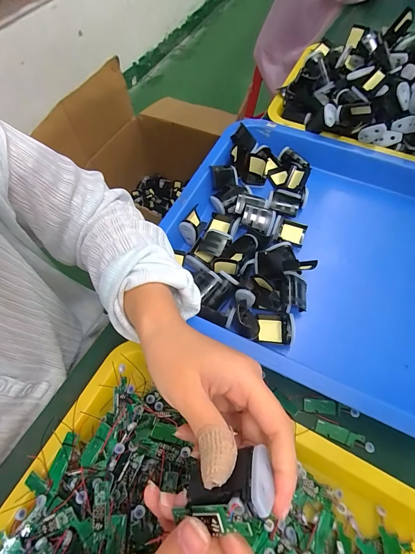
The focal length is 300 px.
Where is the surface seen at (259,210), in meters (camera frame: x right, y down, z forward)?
(0.068, -0.086, 0.383)

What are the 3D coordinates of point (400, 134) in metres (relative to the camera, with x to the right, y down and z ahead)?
(0.277, -0.204, 0.425)

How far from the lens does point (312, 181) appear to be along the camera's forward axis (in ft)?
1.499

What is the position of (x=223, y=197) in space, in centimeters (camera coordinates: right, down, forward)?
(2.2, -10.5, 39.3)

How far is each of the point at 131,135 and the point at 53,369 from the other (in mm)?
1086

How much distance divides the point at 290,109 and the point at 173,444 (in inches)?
19.23

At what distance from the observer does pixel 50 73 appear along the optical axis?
1327mm

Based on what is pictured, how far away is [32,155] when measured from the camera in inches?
10.00

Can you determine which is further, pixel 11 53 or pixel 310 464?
pixel 11 53

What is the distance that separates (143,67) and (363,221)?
6.543 feet

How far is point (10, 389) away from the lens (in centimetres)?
25.9

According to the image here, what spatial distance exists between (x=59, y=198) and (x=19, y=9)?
153.8cm

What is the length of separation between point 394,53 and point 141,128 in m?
0.906

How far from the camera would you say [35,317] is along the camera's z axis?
27.0cm

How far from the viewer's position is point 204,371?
0.579 ft

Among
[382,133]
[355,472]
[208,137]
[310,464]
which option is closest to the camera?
[355,472]

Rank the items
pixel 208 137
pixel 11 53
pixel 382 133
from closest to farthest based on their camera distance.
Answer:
pixel 382 133, pixel 208 137, pixel 11 53

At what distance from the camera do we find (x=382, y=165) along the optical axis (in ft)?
1.338

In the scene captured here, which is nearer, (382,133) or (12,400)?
(12,400)

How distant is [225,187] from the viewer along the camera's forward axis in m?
0.407

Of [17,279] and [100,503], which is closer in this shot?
[100,503]

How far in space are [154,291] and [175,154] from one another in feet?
3.406

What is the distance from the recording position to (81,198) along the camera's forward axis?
0.961ft
